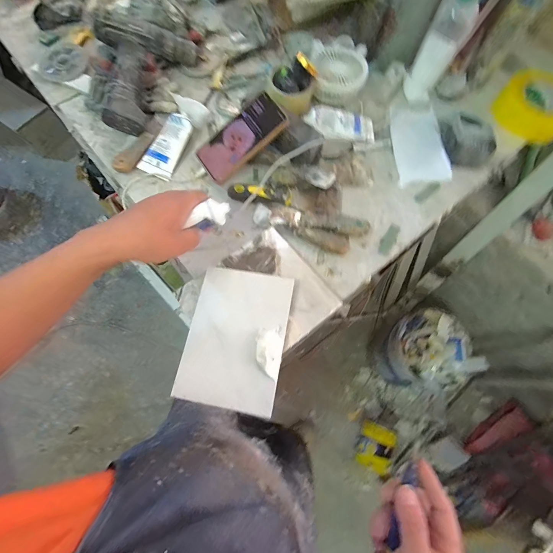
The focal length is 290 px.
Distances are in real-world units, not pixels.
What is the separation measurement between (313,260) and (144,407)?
124.2cm

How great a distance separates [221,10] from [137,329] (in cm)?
125.3

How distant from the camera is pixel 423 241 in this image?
118.7 cm

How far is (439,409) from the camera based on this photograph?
130.1 centimetres

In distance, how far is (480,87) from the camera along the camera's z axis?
2.005ft

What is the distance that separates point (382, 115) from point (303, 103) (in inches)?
6.15

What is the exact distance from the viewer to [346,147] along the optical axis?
1.759 feet

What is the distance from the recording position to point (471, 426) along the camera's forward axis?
135.4cm

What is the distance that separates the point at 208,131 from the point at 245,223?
216mm

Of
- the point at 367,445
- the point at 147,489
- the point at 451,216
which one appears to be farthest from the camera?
the point at 367,445

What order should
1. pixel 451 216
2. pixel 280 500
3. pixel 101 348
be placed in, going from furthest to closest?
pixel 101 348 > pixel 451 216 > pixel 280 500

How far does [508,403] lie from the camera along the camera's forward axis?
1.350m

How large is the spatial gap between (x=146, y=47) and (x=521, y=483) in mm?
2031

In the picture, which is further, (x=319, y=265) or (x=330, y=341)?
(x=330, y=341)

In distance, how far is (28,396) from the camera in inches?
50.83

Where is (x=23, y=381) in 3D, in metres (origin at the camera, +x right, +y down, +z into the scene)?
(-1.136, 0.473, 1.298)

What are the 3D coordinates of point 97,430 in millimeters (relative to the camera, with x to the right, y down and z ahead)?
(-794, 685, 1283)

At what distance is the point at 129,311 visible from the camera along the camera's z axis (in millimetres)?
1420

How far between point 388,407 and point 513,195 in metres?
1.015

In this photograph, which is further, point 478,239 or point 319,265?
point 478,239

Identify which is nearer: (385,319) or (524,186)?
(524,186)

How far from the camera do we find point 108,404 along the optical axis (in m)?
1.320

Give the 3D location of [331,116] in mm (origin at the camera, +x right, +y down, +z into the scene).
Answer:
(102, -295, 533)
